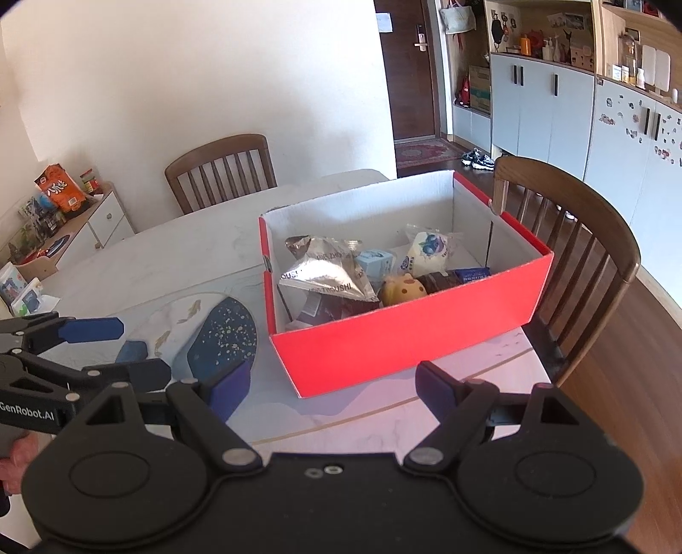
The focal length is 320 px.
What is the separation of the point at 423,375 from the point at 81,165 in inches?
61.17

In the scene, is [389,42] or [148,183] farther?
[389,42]

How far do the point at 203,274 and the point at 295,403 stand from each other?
0.997 ft

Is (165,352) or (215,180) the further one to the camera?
(215,180)

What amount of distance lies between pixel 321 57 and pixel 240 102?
1.212 feet

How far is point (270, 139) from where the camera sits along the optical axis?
1.201 meters

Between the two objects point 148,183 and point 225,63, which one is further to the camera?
point 148,183

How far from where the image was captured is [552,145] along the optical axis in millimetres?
1579

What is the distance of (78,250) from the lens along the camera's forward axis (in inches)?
32.10

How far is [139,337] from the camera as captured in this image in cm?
42.1

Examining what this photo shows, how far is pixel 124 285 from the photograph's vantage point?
53.4 centimetres

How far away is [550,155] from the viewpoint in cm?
163.2

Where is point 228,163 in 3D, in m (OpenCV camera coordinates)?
(-0.446, -0.539, 1.202)

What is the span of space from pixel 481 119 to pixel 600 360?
7.144 feet

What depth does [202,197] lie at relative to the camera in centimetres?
126.1

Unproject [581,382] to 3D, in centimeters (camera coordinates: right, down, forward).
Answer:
(96.7, 35.6, 92.4)

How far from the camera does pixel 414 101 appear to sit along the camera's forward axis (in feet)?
8.638

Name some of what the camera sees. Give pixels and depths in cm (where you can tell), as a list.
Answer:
- wooden chair (571,239): 54.9 cm
- small pale blue carton (375,264): 37.6 cm
- crumpled silver foil packet (328,277): 30.5 cm
- clear-wrapped white bun (429,252)
- yellow spotted toy (403,290): 31.6 cm
- red box (409,341): 28.3 cm
